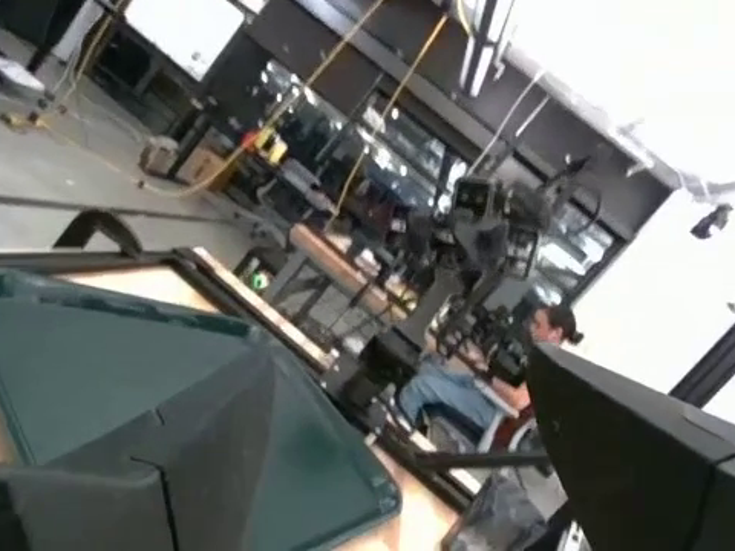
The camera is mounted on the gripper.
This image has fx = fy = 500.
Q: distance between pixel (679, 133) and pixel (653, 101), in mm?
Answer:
393 millimeters
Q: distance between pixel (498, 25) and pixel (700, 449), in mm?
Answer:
4672 millimeters
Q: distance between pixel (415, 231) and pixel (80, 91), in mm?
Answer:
5513 millimeters
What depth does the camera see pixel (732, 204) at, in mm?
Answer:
4250 millimeters
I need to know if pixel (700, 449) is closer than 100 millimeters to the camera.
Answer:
Yes
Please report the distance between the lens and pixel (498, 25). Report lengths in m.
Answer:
4.114 meters
